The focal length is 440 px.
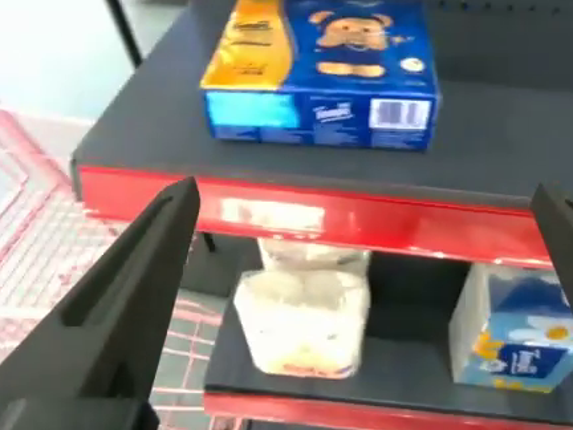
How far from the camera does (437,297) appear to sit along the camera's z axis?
2.263 ft

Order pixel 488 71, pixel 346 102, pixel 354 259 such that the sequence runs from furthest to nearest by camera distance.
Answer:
pixel 354 259 > pixel 488 71 > pixel 346 102

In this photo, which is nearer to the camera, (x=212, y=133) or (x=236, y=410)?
(x=212, y=133)

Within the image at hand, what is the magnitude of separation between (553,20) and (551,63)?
0.097m

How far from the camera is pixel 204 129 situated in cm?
35.5

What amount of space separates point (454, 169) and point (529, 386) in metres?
0.438

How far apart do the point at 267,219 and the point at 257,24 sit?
15.7cm

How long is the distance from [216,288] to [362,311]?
2.907ft

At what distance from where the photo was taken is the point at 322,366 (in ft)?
1.999

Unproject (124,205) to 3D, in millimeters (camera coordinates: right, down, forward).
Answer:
(-125, -7, 352)

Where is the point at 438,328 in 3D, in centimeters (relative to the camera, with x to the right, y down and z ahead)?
(23.8, 17.9, 65.8)

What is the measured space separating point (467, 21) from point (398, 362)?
0.469 m

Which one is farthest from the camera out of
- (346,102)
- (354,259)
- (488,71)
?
(354,259)

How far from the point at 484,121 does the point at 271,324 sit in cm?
35.6

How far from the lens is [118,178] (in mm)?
343

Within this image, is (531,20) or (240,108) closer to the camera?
(240,108)

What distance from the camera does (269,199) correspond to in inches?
12.02

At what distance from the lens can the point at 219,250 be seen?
139.5 cm

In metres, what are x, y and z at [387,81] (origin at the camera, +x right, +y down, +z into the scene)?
(0.067, -0.088, 0.280)

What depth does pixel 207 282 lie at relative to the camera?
4.476 ft

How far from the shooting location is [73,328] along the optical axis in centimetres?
8.0

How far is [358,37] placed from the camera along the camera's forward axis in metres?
0.320
